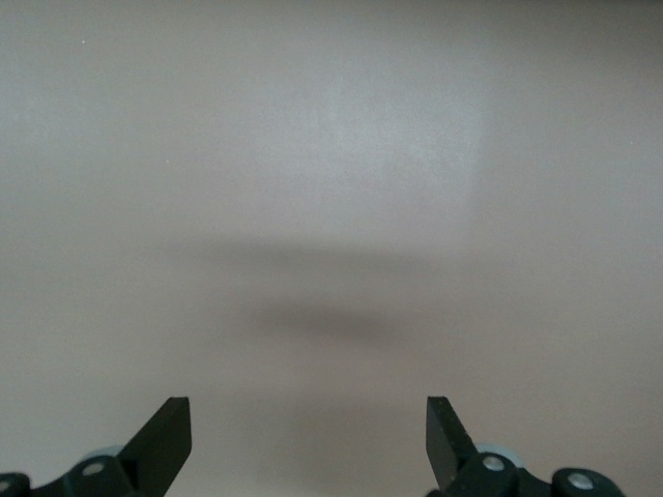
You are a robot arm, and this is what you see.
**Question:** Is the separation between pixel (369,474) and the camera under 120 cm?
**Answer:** Yes

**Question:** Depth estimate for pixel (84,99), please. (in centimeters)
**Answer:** The camera is 49.2 cm from pixel (84,99).

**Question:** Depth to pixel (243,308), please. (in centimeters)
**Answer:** Roughly 53.0 cm.

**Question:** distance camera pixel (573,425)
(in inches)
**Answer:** Estimated at 21.3 in.

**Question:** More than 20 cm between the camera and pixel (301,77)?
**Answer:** Yes

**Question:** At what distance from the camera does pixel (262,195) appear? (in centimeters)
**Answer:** The camera is 50.5 cm from pixel (262,195).

